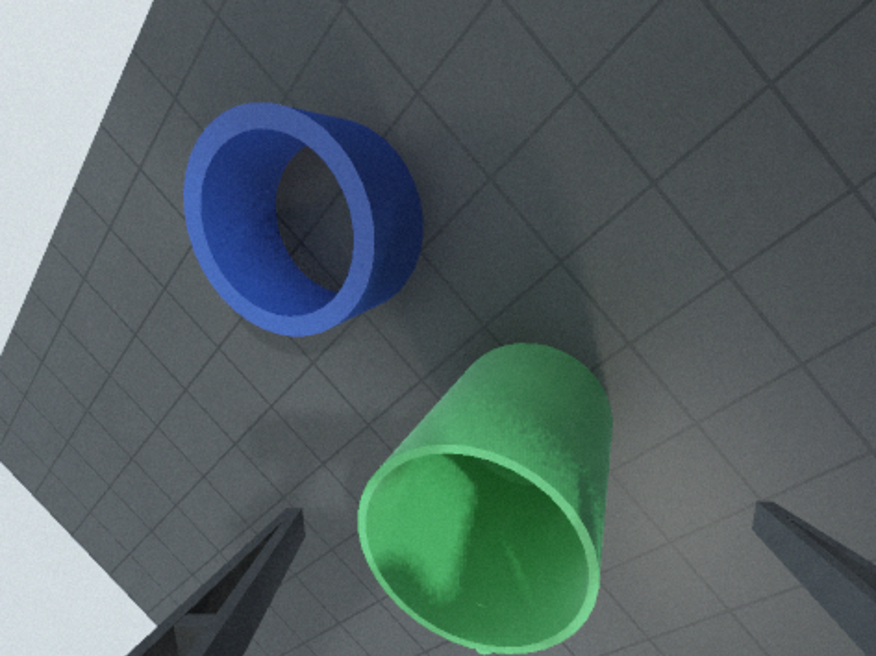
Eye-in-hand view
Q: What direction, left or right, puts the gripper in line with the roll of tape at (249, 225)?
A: I'd say left.
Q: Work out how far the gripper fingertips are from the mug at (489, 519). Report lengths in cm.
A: The fingertips are 14.8 cm from the mug at (489, 519).
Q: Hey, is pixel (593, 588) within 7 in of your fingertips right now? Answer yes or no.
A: Yes
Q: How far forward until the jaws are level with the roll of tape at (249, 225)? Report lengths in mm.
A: Still 167 mm.
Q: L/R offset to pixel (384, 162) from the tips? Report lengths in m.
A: That's 0.048 m to the left.
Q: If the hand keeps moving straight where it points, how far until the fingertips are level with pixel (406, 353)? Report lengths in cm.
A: Something like 17.1 cm.
